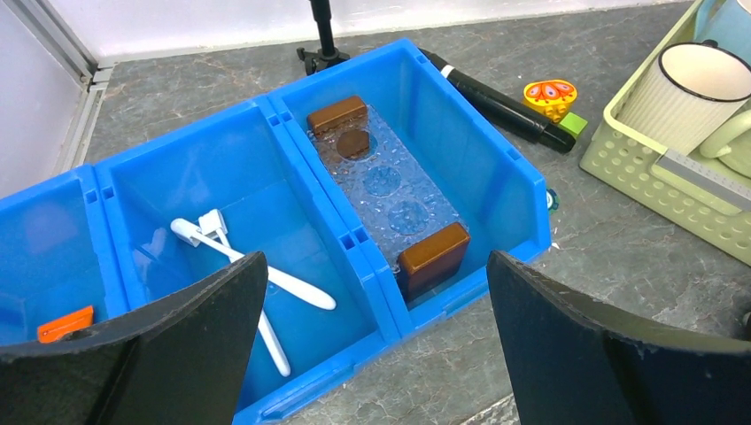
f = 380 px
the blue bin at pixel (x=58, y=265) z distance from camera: 35.3 cm
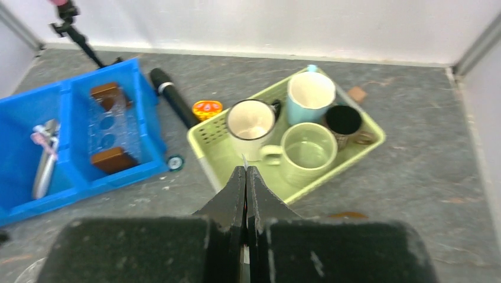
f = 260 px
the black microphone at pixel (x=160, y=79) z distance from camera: 59.9 cm
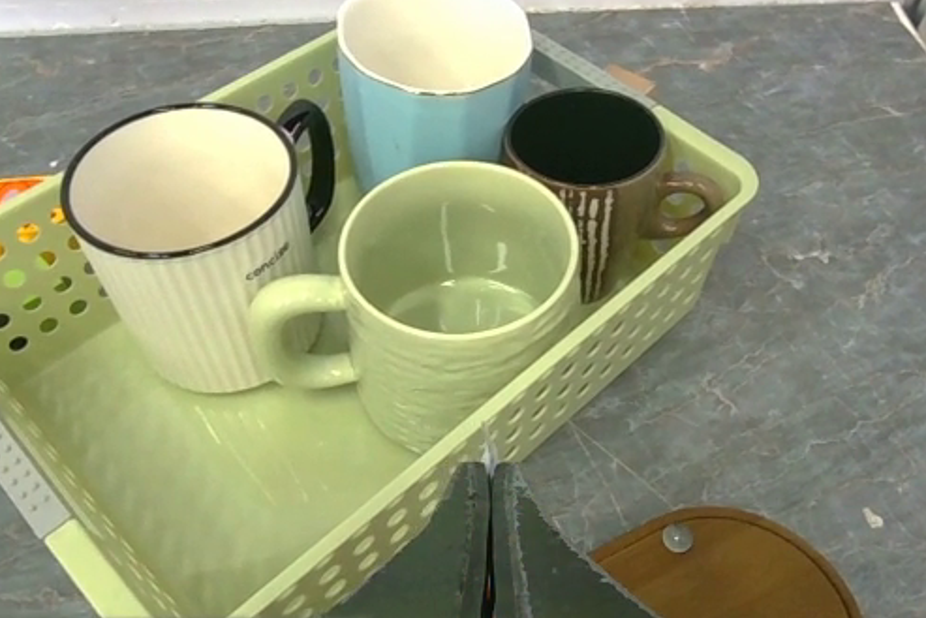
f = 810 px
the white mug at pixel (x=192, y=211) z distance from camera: 34.4 cm
